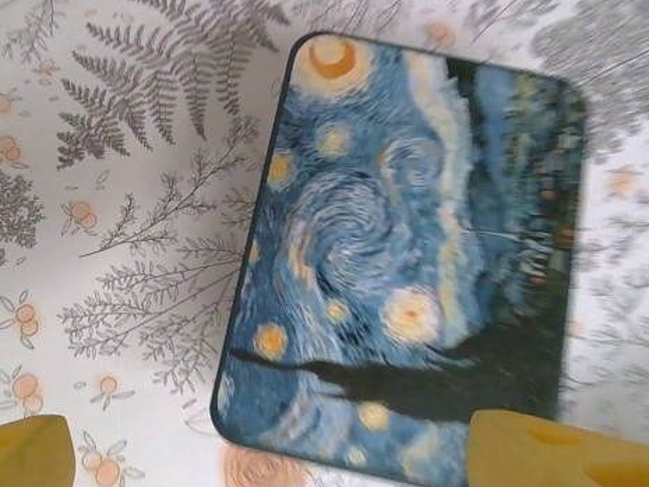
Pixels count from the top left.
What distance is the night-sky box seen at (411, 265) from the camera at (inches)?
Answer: 8.3 in
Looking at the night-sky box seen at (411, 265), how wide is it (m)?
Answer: 0.126 m
